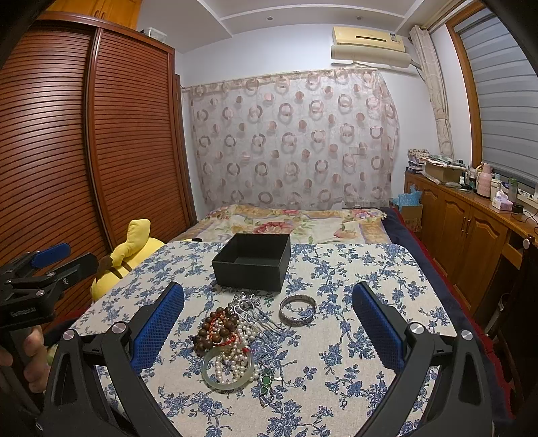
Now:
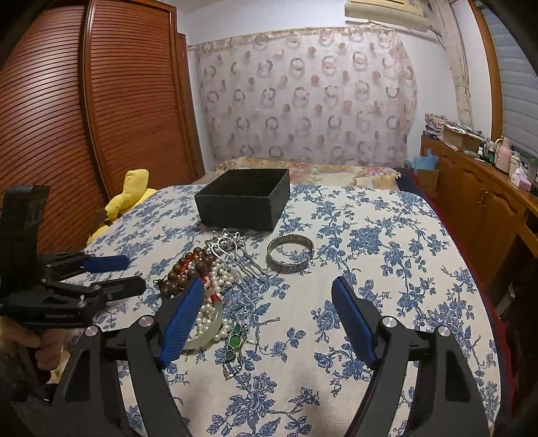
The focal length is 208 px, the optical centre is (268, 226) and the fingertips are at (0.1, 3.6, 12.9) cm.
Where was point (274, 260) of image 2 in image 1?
[285, 316]
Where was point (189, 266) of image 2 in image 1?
[216, 324]
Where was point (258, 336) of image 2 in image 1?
[282, 374]
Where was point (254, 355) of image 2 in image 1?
[281, 388]
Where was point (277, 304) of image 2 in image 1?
[293, 351]
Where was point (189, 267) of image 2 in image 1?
[216, 325]
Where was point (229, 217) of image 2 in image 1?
[243, 280]
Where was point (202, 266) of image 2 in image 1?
[230, 325]
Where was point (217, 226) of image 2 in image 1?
[232, 286]
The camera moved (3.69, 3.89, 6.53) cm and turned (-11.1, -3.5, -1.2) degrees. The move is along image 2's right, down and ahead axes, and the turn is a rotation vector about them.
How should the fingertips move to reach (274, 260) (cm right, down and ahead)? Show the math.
In image 1: (285, 316)
Lens distortion: too large to triangulate
Depth by eye ≈ 24.6 cm
Right of the camera = (x - centre x) · depth / focal length = (274 - 268) · 24.6 / 208 = 0.7 cm
Down from the camera = (y - centre y) · depth / focal length = (260 - 226) · 24.6 / 208 = 4.0 cm
From the fingertips = (right, down, depth) - fingertips = (0.7, 4.0, 24.6) - (0.1, 3.6, 12.9) = (0.6, 0.4, 11.7) cm
Between the fingers? no
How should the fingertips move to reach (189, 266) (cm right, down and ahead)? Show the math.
In image 1: (216, 324)
Lens distortion: noticeable, but triangulation still works here
Without the rotation = (216, 324) rotated by (11.1, 3.5, 1.2) degrees = (231, 277)
Disparity in x = 231 - 189 = 42 px
Pixels from centre = 231 - 268 = -37 px
Depth = (focal length · move right - pixels from centre · move ahead) / disparity = (208 · 3.69 - (-37) · 6.53) / 42 = (767.52 - (-241.61)) / 42 = 1009.13 / 42 = 24.0 cm
Right of the camera ≈ -9.7 cm
Down from the camera ≈ 4.8 cm
From the fingertips = (right, down, depth) - fingertips = (-9.7, 4.8, 24.0) - (0.1, 3.6, 12.9) = (-9.8, 1.2, 11.1) cm
Between the fingers? no
